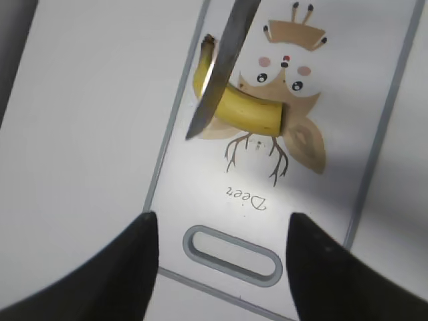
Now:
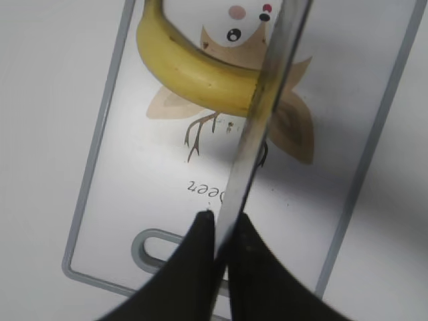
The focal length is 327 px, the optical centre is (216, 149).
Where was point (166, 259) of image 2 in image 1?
[208, 251]
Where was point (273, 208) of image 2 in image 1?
[294, 210]
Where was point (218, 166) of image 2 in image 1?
[250, 175]
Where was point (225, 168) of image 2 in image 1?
[255, 177]
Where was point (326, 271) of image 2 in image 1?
hidden
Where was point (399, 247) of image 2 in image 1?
[407, 250]
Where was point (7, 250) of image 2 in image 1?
[91, 239]
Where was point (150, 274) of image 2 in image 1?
[197, 263]
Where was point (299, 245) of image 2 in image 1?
hidden
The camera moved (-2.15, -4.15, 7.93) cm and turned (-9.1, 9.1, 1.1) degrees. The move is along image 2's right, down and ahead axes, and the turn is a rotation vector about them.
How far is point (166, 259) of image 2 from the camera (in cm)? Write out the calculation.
Match in image 1: (208, 251)
Lens distortion: small
Without the rotation = (208, 251) rotated by (9.1, -9.1, -1.1) degrees = (158, 198)
Parallax in y = 198 - 259 = -61 px
Pixels from centre = 198 - 149 = 49 px
Depth = (focal length * move down - pixels from centre * move ahead) / parallax = (327 * (-4.15) - 49 * 7.93) / (-61) = (-1357.05 - 388.57) / (-61) = -1745.62 / (-61) = 28.6 cm
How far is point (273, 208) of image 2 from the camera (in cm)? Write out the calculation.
Match in image 1: (294, 210)
Lens distortion: small
Without the rotation = (294, 210) rotated by (9.1, -9.1, -1.1) degrees = (240, 155)
Parallax in y = 155 - 208 = -53 px
Pixels from centre = 155 - 149 = 6 px
Depth = (focal length * move down - pixels from centre * move ahead) / parallax = (327 * (-4.15) - 6 * 7.93) / (-53) = (-1357.05 - 47.58) / (-53) = -1404.63 / (-53) = 26.5 cm
